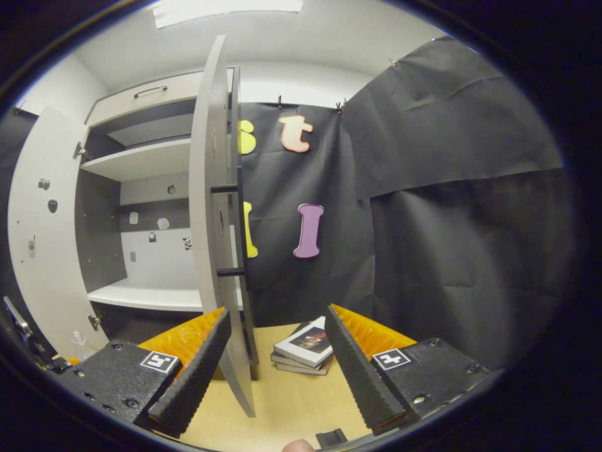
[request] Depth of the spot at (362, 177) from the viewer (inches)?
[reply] Somewhere near 37.0 in.
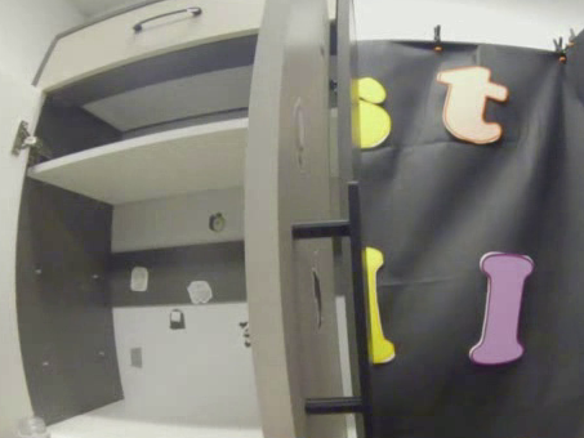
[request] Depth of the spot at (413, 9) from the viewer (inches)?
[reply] Somewhere near 44.7 in.
